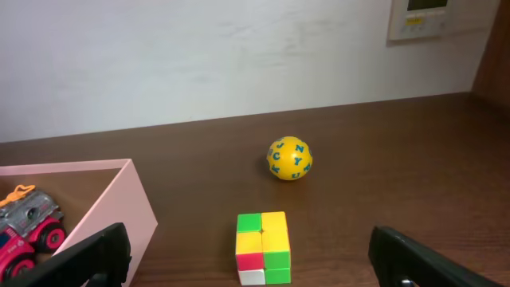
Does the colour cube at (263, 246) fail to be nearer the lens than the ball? No
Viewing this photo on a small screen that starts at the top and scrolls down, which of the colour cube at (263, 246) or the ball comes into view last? The colour cube
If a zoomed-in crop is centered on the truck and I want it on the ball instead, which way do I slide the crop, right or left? Right
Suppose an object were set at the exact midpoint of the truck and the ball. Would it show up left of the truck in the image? No
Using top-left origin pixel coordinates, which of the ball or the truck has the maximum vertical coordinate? The truck
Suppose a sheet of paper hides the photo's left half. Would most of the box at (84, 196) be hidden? Yes
